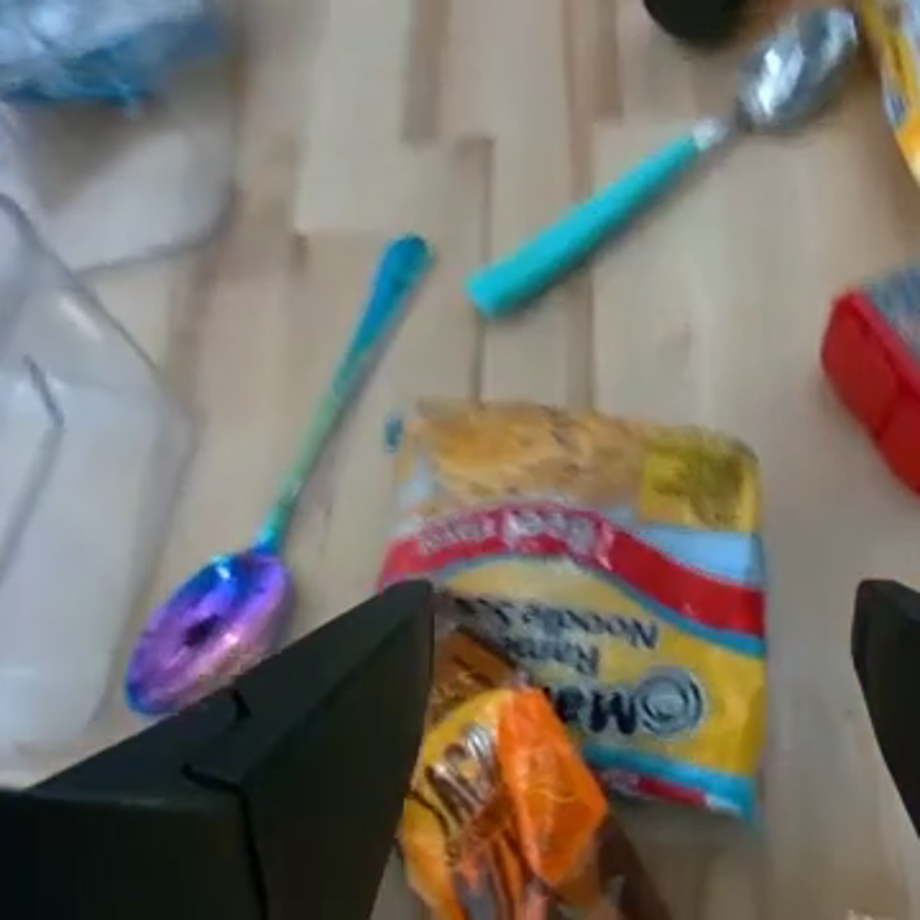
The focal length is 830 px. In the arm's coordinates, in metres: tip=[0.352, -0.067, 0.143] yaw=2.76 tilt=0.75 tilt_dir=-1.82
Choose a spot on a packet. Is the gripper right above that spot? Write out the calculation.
Packet: pixel (576, 512)
Spot straight below the gripper: (675, 715)
Offset right in the image ≈ -0.025 m
Offset up in the image ≈ 0.057 m
Image right, in the arm's axes = (cos(yaw), sin(yaw)) = (cos(2.76), sin(2.76)) = (-0.928, 0.372)
Image up, in the arm's axes = (-sin(yaw), cos(yaw)) = (-0.372, -0.928)
Move = offset right · image right + offset up · image up = -0.025 · (-0.928, 0.372) + 0.057 · (-0.372, -0.928) = (0.002, -0.062) m
Target = tip + move = (0.352, -0.067) + (0.002, -0.062) = (0.354, -0.129) m
Length of the move = √(0.002² + (-0.062)²) = 0.062 m
Lined up (within 0.02 m)? 0.062 ≥ 0.02, so no
